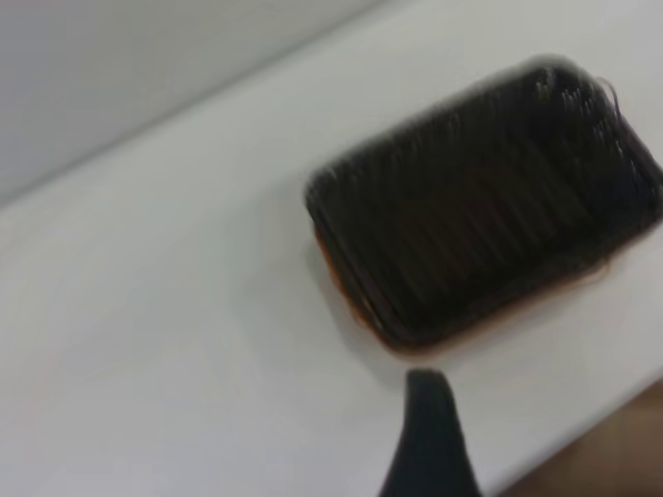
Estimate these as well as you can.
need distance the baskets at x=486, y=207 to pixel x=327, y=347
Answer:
Approx. 21.6 cm.
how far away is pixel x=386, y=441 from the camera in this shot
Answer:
Approx. 61.6 cm.
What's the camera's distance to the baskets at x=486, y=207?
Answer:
Approx. 64.1 cm.
